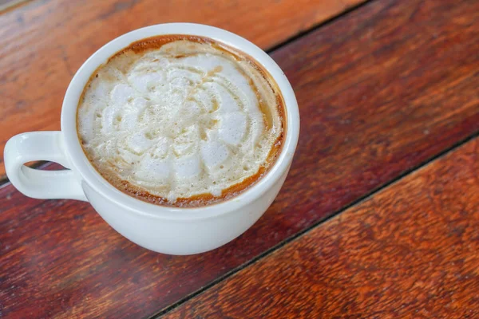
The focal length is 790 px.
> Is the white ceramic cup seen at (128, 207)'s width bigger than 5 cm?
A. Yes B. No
A.
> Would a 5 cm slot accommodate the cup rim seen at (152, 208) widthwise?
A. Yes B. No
B.
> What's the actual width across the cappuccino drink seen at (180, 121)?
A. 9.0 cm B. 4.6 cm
A.
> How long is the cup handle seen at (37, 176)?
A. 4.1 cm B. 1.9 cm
A.
